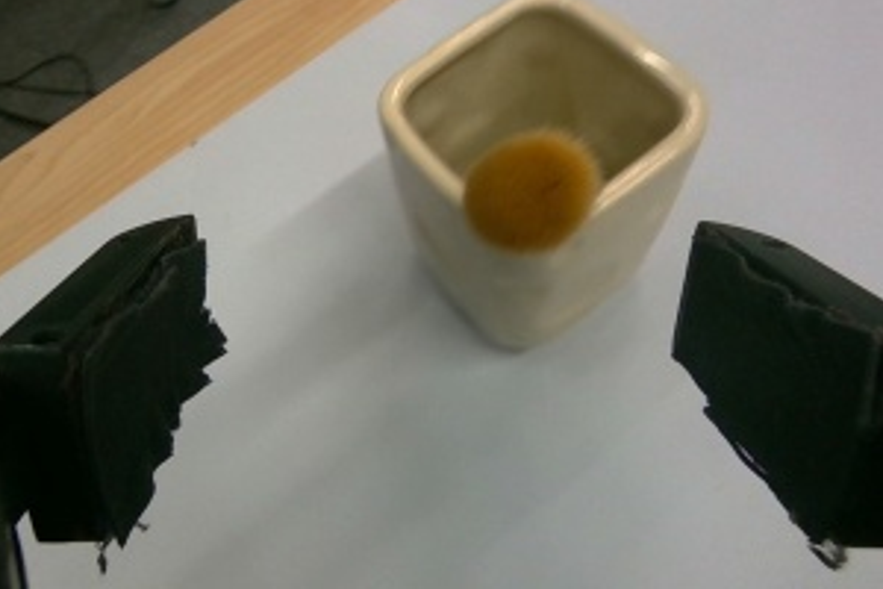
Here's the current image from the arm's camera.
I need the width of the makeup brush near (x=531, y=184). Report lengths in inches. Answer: The makeup brush near (x=531, y=184): about 1.1 inches.
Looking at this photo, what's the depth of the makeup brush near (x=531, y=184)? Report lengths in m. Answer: Roughly 0.132 meters from the viewpoint.
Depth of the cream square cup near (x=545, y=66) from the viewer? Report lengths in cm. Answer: Approximately 24.1 centimeters.
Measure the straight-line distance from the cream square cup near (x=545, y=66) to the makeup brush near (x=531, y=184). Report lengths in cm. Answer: They're about 12.5 centimeters apart.
